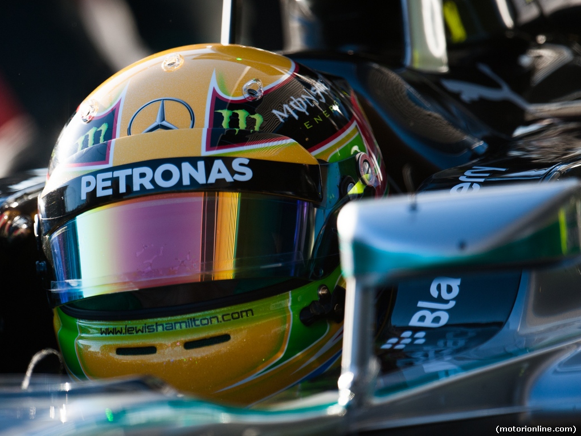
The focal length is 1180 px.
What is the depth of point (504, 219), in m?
0.659
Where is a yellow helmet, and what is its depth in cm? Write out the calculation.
Position in the image: (205, 222)
Edges: (146, 374), (269, 53)
Size in pixels = √((269 - 146)² + (374 - 53)²) = 344 px
Actual size ≈ 26.6 cm
Distance from the camera = focal length × actual size / size in pixels = 1180 × 26.6 / 344 = 91.2 cm
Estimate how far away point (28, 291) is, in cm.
104.0
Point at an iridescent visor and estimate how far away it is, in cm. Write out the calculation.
Position in the image: (180, 242)
Edges: (49, 257), (312, 227)
Size in pixels = √((312 - 49)² + (257 - 227)²) = 265 px
Actual size ≈ 20.1 cm
Distance from the camera = focal length × actual size / size in pixels = 1180 × 20.1 / 265 = 89.5 cm
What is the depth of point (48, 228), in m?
0.947
